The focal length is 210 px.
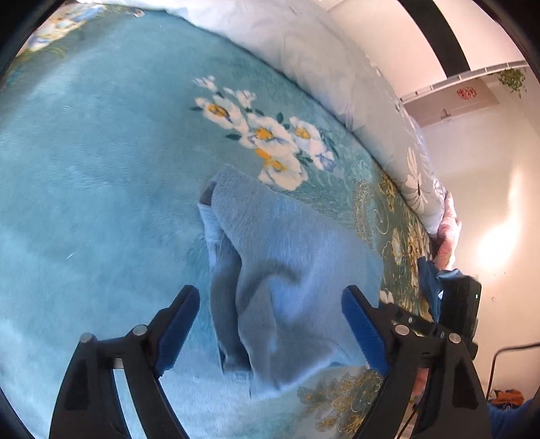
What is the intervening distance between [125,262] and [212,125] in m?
0.16

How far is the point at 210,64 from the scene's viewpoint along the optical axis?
0.662 ft

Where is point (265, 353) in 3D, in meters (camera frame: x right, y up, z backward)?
(-0.003, -0.087, -0.132)

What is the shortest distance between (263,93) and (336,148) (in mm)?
156

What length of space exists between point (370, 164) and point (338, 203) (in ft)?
0.64

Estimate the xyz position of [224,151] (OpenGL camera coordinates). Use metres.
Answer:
(-0.046, 0.083, -0.197)

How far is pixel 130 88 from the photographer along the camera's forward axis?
138 mm

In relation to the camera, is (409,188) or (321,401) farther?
(409,188)

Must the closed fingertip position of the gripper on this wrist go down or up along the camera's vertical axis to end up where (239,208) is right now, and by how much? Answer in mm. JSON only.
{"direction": "up", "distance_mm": 52}

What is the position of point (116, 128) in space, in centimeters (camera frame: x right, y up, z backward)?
(-13.8, 9.4, -13.1)

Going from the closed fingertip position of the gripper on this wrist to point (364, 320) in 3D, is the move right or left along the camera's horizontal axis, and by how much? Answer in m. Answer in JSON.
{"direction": "right", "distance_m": 0.044}

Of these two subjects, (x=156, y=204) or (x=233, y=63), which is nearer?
(x=156, y=204)

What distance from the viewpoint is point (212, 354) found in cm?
15.2

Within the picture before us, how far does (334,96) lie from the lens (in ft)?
0.99

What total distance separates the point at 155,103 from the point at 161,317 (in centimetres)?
19.8

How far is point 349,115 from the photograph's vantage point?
1.078ft

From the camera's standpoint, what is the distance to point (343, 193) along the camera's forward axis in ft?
1.01

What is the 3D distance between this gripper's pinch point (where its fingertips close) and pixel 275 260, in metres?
0.02

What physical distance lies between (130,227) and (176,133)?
0.323 ft

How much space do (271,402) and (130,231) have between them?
22.0 cm

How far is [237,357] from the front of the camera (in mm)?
127

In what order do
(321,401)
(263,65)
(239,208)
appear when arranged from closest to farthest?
1. (239,208)
2. (321,401)
3. (263,65)

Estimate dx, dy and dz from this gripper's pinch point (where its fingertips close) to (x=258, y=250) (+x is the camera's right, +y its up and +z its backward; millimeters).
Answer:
(-7, 23, -12)

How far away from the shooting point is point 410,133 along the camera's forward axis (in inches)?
21.89

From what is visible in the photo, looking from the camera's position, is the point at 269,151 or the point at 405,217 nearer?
the point at 269,151

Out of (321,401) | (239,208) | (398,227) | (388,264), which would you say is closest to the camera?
(239,208)

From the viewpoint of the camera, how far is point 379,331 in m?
0.07
